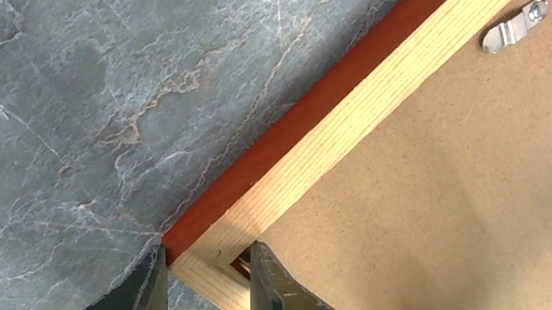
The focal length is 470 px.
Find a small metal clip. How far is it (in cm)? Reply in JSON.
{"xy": [512, 29], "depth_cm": 14.2}
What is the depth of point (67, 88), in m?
0.128
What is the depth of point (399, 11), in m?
0.135
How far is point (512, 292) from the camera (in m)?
0.197
